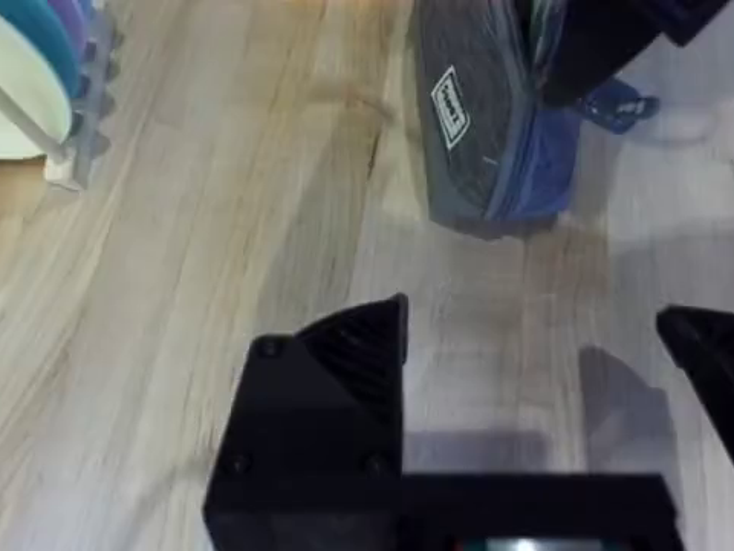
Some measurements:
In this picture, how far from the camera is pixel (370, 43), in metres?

roughly 0.356 metres

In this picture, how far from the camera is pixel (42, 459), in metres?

roughly 0.275 metres

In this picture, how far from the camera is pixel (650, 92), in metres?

roughly 0.333 metres

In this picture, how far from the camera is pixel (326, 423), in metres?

roughly 0.099 metres

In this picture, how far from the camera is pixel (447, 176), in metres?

roughly 0.281 metres

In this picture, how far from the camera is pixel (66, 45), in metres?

roughly 0.291 metres

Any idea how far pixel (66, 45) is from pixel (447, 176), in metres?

roughly 0.201 metres

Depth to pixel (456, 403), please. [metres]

roughly 0.273 metres

